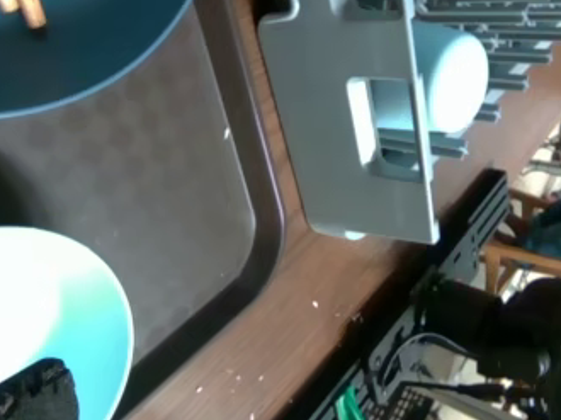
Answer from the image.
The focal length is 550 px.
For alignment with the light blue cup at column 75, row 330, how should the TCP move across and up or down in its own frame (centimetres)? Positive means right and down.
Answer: (-11, 9)
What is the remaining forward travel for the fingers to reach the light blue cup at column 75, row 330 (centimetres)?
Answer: 12
